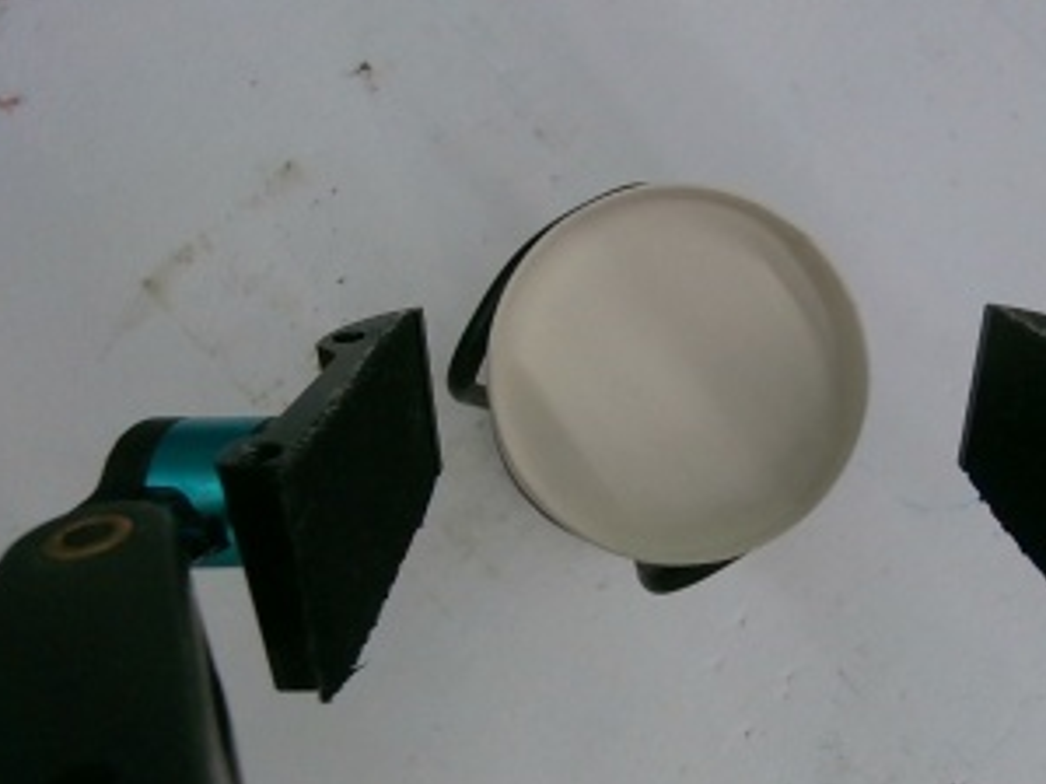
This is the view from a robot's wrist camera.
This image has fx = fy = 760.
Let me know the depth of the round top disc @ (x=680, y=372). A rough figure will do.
12 centimeters.
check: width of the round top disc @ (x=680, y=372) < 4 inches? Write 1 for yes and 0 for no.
1
